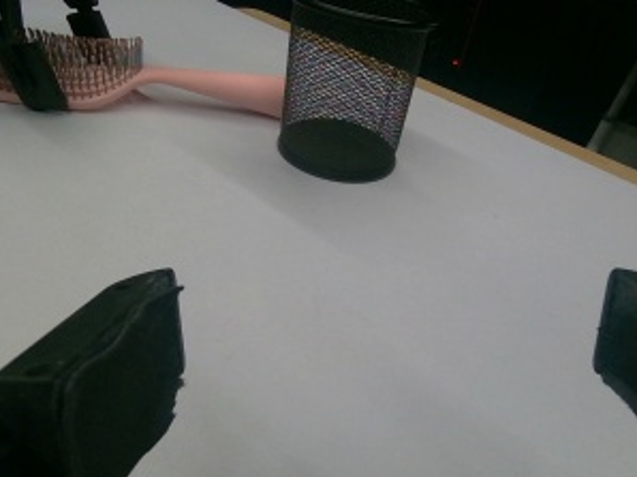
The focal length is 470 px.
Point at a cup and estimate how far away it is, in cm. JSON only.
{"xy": [351, 90], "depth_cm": 26.8}
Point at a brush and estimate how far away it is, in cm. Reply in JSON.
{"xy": [112, 65], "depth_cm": 31.7}
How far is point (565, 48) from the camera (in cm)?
151.7
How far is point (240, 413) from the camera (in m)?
0.16
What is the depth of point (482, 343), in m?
0.21
